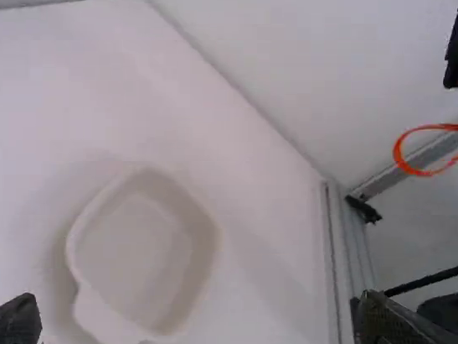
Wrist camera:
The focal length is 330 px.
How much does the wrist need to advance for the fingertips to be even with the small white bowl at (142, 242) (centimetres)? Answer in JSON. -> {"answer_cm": 23.4}
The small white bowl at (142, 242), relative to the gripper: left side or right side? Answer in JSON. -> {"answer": "left"}
